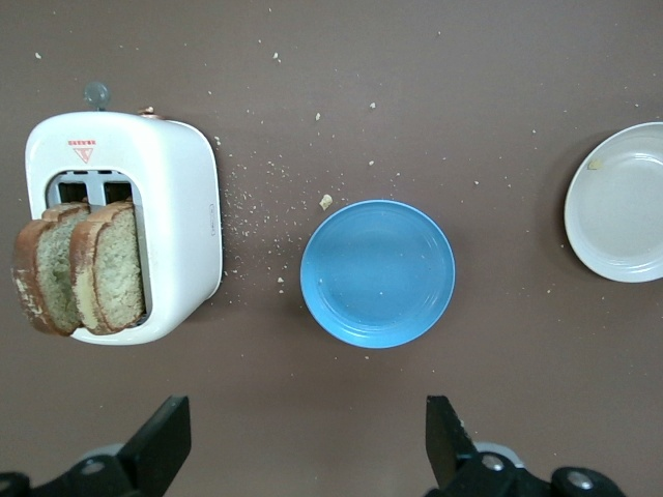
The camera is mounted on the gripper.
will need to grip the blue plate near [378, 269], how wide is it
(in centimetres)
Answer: 19.7
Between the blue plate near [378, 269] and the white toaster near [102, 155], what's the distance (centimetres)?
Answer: 33.7
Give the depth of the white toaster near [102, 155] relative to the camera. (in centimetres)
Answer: 35.0
